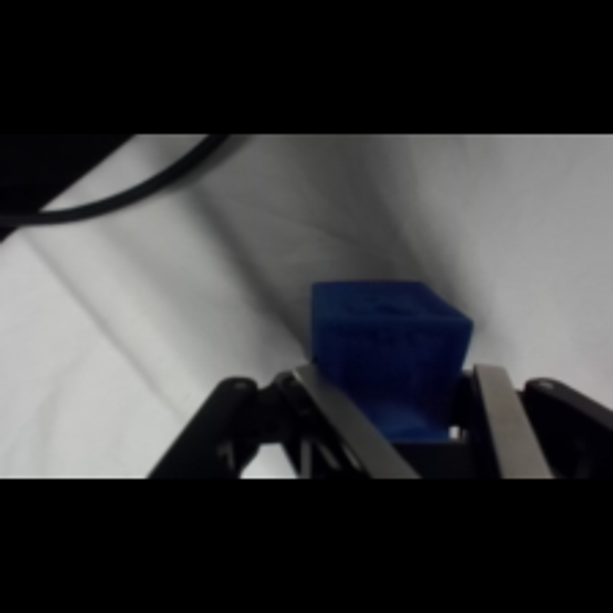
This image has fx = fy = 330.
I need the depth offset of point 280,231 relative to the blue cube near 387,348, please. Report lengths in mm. 49
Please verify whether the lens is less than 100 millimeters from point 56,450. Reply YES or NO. NO
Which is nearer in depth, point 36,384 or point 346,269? point 346,269
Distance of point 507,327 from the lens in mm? 175
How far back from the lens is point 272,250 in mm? 167
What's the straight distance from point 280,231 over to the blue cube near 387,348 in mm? 83
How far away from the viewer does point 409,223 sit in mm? 161
